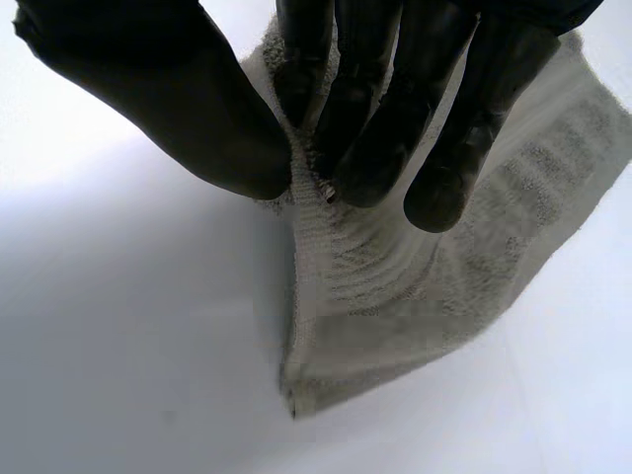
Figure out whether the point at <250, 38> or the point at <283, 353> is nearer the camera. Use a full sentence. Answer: Depth-wise, of the point at <283, 353> and the point at <250, 38>, the nearer is the point at <283, 353>.
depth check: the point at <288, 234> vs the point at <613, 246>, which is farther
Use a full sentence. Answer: Ranking the point at <288, 234> and the point at <613, 246> by depth, the farther comes out as the point at <613, 246>.
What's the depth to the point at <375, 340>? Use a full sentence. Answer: The depth of the point at <375, 340> is 18.0 cm.
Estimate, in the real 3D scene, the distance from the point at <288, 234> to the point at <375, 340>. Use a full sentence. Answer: Taking depth into account, the point at <288, 234> and the point at <375, 340> are 6.4 cm apart.
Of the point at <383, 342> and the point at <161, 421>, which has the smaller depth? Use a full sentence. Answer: The point at <383, 342> and the point at <161, 421> differ in depth, and the closer of them is the point at <161, 421>.
